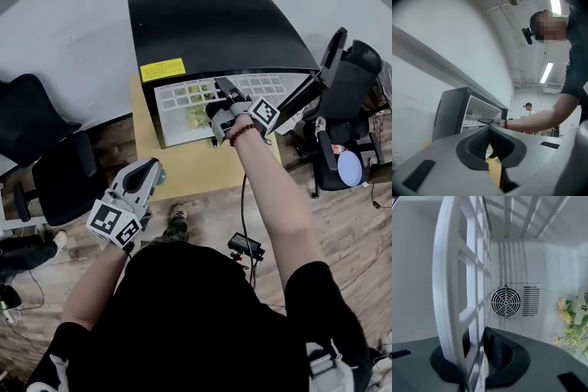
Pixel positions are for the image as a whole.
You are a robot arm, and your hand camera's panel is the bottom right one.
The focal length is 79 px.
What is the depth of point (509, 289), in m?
0.197
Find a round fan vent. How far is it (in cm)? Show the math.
Position in the image: (507, 301)
Edges: (495, 312), (516, 292)
Size in the image = √((516 − 495)² + (312 − 292)²) = 29 px
Actual size ≈ 7.8 cm
Distance = focal length × actual size / size in the image = 79 × 7.8 / 29 = 21.2 cm
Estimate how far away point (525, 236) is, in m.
0.164
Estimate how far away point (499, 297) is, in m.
0.202
